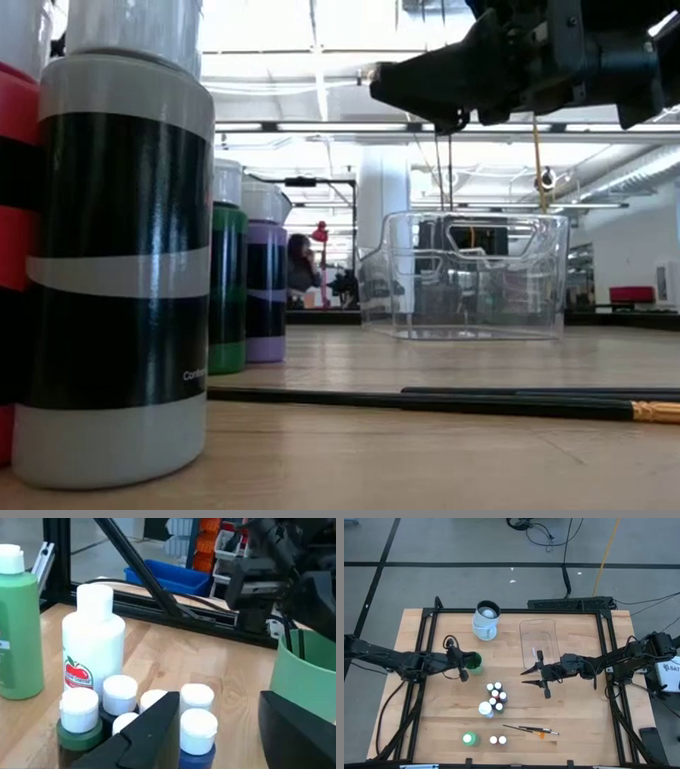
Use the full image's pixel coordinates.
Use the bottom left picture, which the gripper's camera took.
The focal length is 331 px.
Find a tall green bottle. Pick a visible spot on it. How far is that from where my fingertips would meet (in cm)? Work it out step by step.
Where the fingertips would meet: pixel (218, 705), depth: about 10.9 cm
Tall green bottle: pixel (12, 630), depth: about 32.5 cm
Forward = object depth - fingertip depth = 32.5 - 10.9 = 21.6 cm
Right of the fingertips: about -18.2 cm
Down from the fingertips: about -3.7 cm
Straight-line distance = sqrt(forward^2 + right^2 + down^2) = sqrt(21.6^2 + (-18.2)^2 + (-3.7)^2) = 28.5 cm
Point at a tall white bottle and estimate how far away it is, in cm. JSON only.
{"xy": [93, 647], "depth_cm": 25.1}
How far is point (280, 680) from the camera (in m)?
0.321
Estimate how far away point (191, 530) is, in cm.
244.1
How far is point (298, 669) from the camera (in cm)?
30.0
